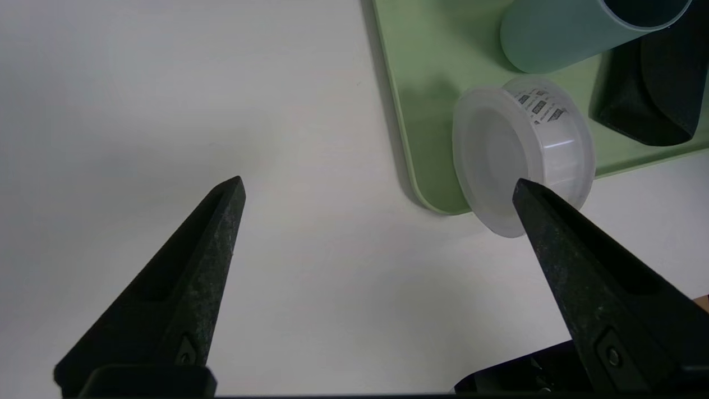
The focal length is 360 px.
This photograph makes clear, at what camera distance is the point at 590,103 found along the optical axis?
322 mm

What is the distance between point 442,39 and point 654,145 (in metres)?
0.216

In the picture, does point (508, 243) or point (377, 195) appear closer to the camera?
point (377, 195)

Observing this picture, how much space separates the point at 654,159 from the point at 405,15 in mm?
267

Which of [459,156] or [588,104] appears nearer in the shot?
[459,156]

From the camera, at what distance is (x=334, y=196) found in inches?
11.28

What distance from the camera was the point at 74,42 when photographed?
25.2cm

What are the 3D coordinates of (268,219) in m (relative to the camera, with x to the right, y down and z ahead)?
(-0.066, 0.015, 0.278)

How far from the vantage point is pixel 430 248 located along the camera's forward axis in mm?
301

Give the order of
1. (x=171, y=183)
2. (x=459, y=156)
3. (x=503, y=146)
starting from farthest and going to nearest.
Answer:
(x=459, y=156) > (x=171, y=183) > (x=503, y=146)

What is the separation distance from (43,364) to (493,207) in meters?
0.340

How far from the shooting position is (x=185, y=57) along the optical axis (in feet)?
0.871

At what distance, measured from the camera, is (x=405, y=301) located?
298mm

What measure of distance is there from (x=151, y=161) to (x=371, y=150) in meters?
0.165

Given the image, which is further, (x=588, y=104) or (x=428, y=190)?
(x=588, y=104)

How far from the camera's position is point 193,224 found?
0.095m

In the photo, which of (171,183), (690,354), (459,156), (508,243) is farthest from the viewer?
(508,243)

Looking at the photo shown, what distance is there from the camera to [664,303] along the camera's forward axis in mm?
73

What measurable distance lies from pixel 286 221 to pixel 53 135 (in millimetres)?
174

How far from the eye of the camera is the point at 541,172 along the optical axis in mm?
202

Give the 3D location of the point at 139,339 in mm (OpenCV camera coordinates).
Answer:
(-39, 25, 65)

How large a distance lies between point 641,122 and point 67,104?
1.482 feet

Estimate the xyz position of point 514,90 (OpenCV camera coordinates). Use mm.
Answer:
(102, -69, 229)
